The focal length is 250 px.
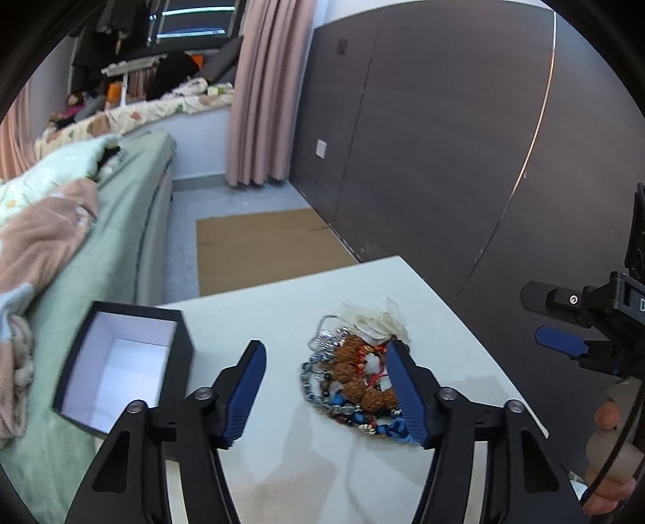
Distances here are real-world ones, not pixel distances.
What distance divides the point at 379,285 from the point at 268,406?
214mm

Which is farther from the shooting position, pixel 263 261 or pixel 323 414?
pixel 263 261

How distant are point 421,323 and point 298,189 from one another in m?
1.475

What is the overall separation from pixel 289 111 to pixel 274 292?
4.729ft

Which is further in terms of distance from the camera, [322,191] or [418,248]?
[322,191]

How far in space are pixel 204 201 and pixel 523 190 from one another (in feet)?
5.043

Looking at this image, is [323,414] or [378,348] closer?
[323,414]

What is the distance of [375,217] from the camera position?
3.147ft

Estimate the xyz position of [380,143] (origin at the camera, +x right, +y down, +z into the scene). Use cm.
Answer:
(21.4, -52.5, 83.1)

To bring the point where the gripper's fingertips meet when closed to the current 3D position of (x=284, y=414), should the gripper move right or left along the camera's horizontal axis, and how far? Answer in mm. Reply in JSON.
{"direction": "left", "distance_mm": 34}

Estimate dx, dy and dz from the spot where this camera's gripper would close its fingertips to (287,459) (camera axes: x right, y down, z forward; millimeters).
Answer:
(-29, 108, 29)

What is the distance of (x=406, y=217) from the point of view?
807 mm

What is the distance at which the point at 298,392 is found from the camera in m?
0.208

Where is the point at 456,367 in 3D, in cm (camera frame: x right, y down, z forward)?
(15.5, 10.1, 24.9)

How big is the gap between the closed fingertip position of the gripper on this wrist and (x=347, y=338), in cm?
10.4

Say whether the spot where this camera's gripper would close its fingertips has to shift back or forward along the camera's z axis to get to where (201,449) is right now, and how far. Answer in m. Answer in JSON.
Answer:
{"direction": "back", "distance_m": 0.082}

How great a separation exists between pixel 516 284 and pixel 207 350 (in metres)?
0.660

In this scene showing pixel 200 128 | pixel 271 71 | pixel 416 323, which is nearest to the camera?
pixel 416 323

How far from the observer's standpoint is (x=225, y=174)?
4.864 ft

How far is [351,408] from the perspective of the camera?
0.609 feet

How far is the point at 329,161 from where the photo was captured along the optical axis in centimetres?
117.9

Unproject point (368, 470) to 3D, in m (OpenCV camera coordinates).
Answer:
(0.037, 0.158, 0.159)

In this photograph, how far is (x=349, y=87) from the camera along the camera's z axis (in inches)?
34.93

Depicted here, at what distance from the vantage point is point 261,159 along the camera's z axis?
1383 millimetres

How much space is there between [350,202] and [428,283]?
53.1 centimetres

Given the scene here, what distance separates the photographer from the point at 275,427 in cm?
17.9

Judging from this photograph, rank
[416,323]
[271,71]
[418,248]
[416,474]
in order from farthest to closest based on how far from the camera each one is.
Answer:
[271,71]
[418,248]
[416,323]
[416,474]
